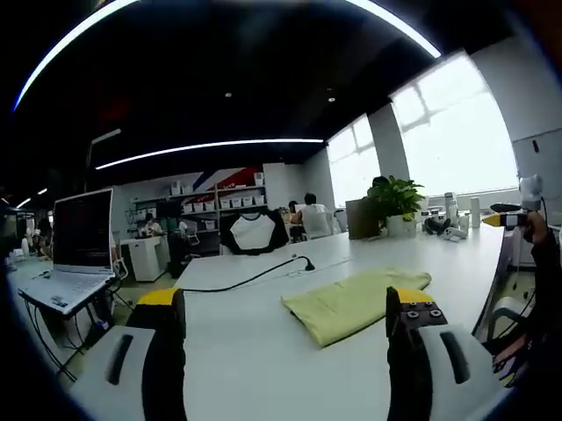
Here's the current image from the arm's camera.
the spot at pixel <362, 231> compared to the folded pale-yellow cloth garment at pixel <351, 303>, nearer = folded pale-yellow cloth garment at pixel <351, 303>
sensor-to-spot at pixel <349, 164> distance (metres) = 3.9
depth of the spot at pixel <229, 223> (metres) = 1.3
